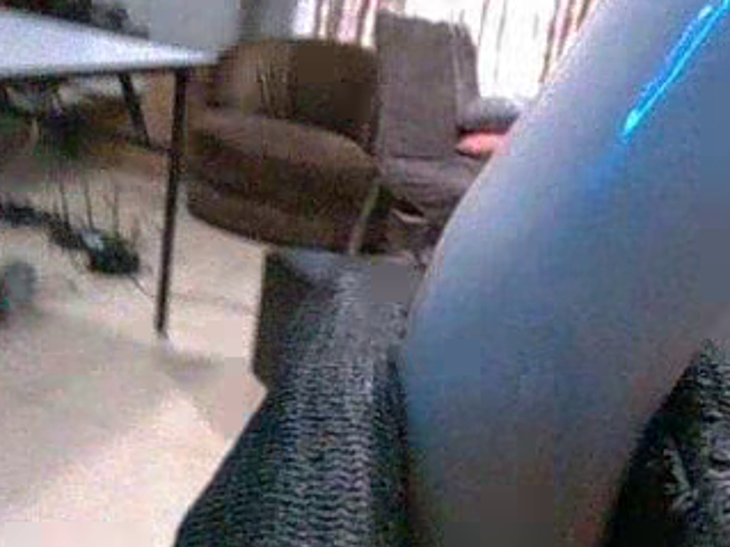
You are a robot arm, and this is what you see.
Prompt: From where this photo was taken, how far away is the surface at (687, 534)? Round it.
Response: 0.07 metres

Prompt: What depth would a depth sensor at the camera report for the surface at (550, 419)? Round it.
Response: 0.07 metres

Prompt: Depth reading at the surface at (532, 298)? Round it.
Response: 0.07 metres

Prompt: How far does the camera sit from the surface at (525, 472)? Round it.
Response: 0.07 metres

Prompt: Distance between the surface at (525, 472) and the surface at (596, 220) please
Round it.
Response: 0.02 metres

